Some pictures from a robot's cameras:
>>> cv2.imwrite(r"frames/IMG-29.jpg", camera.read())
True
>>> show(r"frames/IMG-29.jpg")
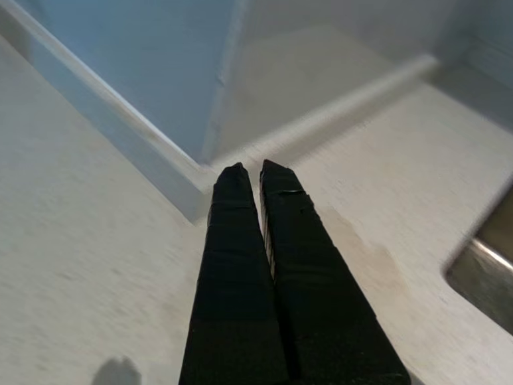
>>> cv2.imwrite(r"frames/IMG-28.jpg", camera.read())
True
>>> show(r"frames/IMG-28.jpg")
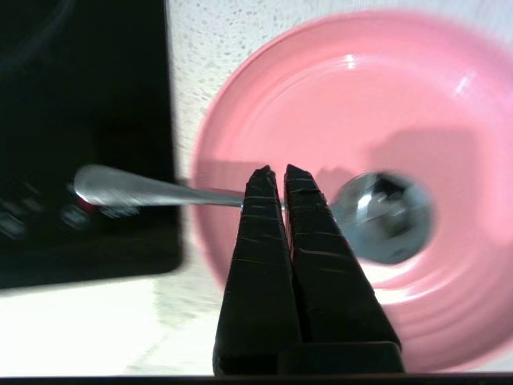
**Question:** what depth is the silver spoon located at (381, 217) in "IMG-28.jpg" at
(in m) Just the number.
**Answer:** 0.204

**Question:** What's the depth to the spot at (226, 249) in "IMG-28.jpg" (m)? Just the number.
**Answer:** 0.208

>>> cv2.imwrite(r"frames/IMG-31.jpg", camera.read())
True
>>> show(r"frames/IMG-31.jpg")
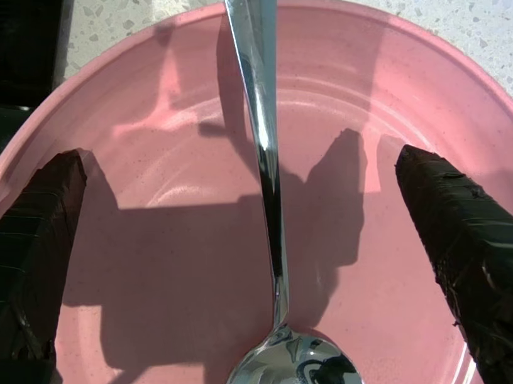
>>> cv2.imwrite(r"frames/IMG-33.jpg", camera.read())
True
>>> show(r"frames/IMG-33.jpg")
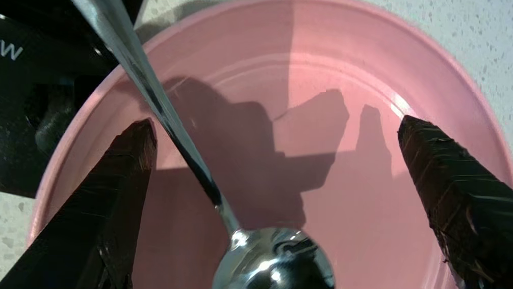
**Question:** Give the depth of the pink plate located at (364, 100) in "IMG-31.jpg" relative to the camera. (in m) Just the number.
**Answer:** 0.153

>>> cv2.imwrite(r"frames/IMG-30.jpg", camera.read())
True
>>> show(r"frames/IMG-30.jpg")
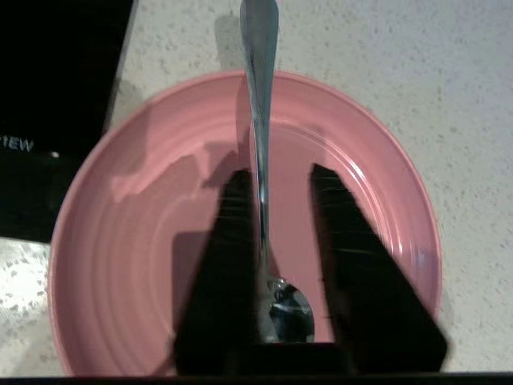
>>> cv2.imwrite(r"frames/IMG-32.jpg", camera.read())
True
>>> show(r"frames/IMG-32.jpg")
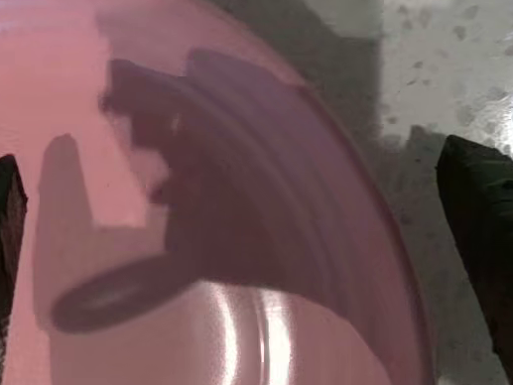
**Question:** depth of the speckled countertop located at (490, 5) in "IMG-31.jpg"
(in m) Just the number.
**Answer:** 0.176

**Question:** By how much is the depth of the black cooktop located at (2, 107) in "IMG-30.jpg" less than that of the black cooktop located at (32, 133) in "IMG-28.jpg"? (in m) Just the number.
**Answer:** 0.076

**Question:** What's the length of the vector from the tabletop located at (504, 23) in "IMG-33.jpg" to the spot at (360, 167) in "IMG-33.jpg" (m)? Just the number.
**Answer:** 0.160

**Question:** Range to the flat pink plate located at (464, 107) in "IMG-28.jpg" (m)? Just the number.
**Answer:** 0.211

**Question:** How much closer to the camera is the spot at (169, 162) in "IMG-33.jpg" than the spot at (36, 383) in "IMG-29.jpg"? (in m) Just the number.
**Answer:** 0.122

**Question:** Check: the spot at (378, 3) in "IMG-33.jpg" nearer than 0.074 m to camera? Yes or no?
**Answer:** No

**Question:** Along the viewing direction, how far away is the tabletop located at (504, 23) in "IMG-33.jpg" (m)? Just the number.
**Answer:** 0.232

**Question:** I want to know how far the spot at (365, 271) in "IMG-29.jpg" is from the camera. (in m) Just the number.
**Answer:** 0.395

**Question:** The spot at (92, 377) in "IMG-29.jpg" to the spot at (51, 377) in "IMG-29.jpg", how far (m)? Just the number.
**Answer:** 0.025

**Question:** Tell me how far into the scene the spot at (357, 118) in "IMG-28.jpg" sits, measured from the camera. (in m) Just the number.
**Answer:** 0.218

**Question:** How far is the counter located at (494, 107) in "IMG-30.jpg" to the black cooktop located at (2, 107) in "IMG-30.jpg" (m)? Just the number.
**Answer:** 0.325

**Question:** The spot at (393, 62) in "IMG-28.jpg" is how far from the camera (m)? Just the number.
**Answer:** 0.219

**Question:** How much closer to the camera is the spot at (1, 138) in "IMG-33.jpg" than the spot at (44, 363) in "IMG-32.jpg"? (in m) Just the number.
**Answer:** 0.082

